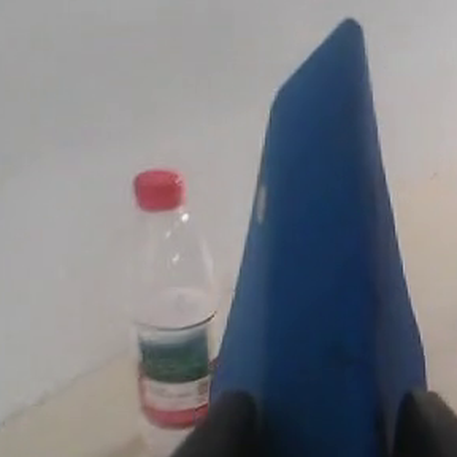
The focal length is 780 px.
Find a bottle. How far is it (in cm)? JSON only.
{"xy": [173, 303], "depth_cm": 52.9}
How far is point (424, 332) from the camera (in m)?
0.75
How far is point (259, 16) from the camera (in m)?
0.70
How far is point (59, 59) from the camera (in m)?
0.54
